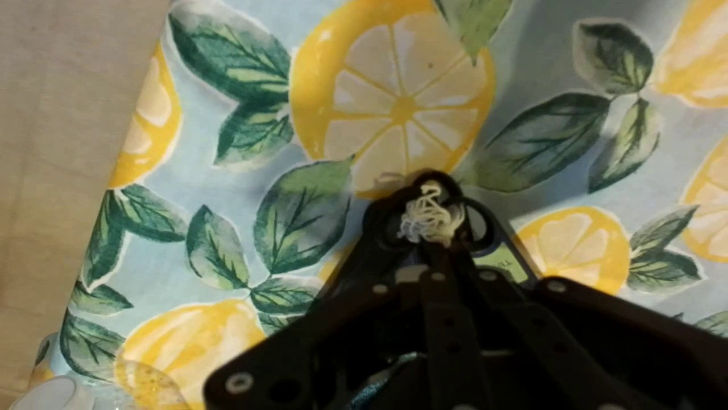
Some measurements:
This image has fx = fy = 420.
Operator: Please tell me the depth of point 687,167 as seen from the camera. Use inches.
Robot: 7.1 inches
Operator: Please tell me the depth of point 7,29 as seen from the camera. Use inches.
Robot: 31.0 inches
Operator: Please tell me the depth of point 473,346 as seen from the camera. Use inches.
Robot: 3.5 inches
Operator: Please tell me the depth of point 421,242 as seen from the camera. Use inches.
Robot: 6.3 inches
